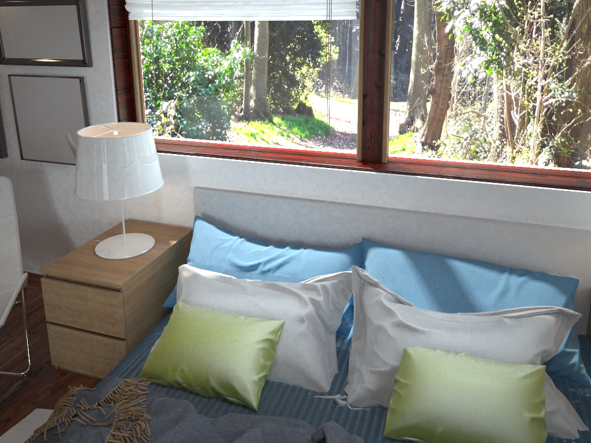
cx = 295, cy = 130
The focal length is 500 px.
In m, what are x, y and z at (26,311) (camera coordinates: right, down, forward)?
(-1.51, 1.02, 2.84)

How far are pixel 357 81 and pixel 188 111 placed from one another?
0.94 metres

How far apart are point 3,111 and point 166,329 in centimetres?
183

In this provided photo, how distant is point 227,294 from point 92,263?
2.30 ft

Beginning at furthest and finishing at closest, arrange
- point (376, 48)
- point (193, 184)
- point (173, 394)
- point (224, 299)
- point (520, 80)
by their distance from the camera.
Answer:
point (193, 184) → point (376, 48) → point (520, 80) → point (224, 299) → point (173, 394)

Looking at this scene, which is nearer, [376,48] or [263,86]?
[376,48]

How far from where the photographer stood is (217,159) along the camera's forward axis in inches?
101

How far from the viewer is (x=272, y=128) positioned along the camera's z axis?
2.58m

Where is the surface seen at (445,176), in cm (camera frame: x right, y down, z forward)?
(66, 20, 222)

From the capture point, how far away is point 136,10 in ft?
8.65

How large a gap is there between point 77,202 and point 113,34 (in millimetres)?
1020

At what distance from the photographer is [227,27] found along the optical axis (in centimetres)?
254

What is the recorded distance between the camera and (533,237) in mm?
2103

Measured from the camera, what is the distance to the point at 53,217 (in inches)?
119

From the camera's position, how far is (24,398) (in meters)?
2.18

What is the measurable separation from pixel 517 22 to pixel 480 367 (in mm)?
1355

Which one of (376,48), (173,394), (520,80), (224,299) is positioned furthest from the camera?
(376,48)

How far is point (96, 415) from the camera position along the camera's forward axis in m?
1.62

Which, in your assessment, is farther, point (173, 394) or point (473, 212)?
point (473, 212)

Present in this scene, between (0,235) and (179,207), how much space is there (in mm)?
922

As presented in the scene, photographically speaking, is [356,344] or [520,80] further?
[520,80]

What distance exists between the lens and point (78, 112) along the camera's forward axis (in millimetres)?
2735

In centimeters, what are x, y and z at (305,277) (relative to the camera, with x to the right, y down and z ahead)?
(4, 64, 218)
